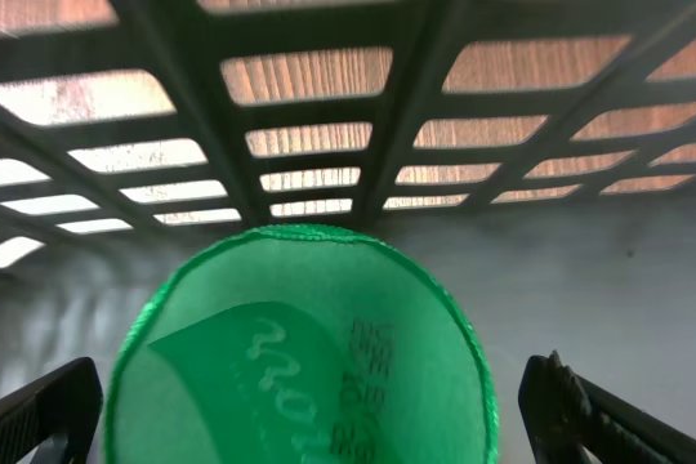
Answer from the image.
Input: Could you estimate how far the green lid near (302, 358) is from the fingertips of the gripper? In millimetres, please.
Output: 30 mm
